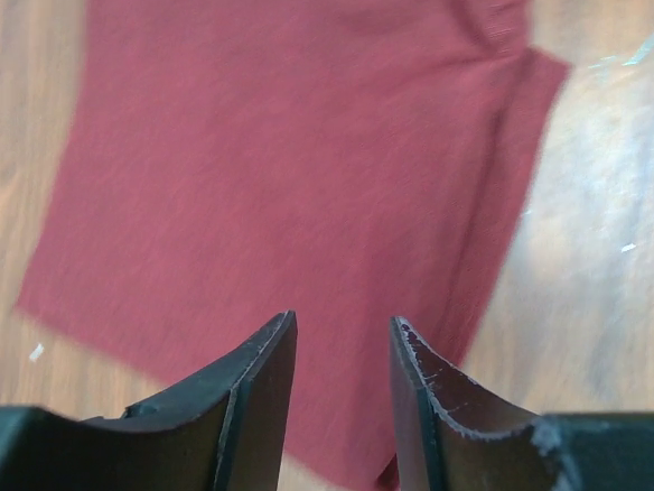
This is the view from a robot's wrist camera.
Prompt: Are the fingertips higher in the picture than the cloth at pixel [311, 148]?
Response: No

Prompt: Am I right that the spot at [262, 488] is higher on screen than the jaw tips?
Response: No

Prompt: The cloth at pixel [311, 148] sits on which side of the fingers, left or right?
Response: Left

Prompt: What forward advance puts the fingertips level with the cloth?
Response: 11.9 centimeters

